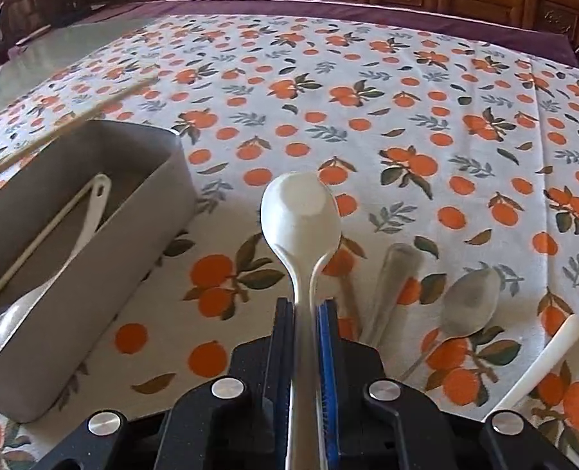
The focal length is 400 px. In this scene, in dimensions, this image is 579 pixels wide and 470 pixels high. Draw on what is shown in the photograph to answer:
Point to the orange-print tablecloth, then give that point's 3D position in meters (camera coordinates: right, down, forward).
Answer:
[499,103], at (0.220, -0.136, 0.357)

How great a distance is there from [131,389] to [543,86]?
0.519 m

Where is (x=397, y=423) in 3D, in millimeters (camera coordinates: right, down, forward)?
(21, 38, 70)

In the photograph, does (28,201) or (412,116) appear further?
(412,116)

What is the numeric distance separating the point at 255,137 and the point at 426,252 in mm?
181

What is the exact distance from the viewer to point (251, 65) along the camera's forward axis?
455mm

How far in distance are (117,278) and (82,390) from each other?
0.067m

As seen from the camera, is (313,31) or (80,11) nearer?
(313,31)

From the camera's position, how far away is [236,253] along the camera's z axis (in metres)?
0.243

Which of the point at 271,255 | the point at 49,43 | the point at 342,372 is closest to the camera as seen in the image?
the point at 342,372

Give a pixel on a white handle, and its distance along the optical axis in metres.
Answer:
[551, 347], 0.172 metres

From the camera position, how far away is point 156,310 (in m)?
0.218

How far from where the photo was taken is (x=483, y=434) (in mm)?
65

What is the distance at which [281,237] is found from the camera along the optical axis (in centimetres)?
13.8

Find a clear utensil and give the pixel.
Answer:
(394,275)

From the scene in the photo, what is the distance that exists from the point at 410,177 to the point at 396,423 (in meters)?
0.235

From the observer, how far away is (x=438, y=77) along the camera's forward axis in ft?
1.328

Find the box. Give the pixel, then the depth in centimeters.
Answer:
[153, 192], 22.2 centimeters

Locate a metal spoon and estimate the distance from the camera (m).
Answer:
(468,301), 0.204 m

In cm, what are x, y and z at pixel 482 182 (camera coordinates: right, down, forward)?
(14.6, -3.8, 27.2)

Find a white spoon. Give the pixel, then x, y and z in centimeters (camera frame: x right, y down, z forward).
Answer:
(300, 218), at (0.4, -0.6, 13.9)

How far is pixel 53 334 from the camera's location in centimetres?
16.8

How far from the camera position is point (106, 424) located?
6.8 cm
